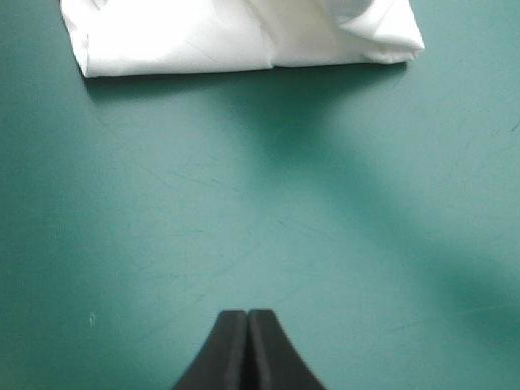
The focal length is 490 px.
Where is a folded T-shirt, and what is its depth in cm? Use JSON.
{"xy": [241, 34], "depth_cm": 39.5}
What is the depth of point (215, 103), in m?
0.393
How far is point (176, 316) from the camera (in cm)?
33.9
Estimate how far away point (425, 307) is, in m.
0.369
